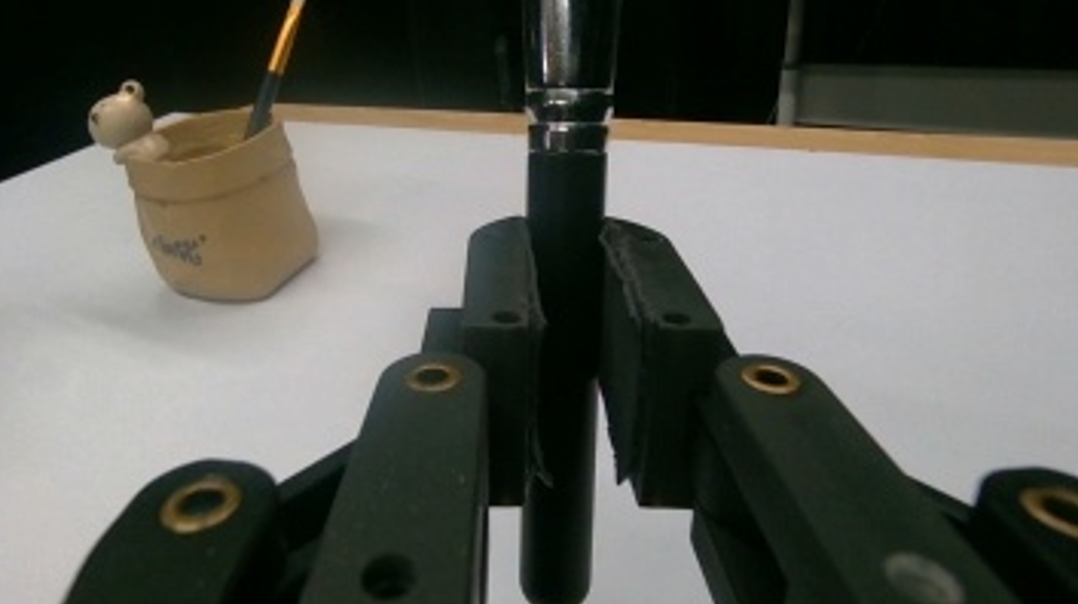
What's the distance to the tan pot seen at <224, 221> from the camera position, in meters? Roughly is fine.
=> 0.30 m
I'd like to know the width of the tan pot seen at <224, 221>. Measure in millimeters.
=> 78 mm
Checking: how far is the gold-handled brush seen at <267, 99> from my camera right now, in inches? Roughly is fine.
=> 13 in
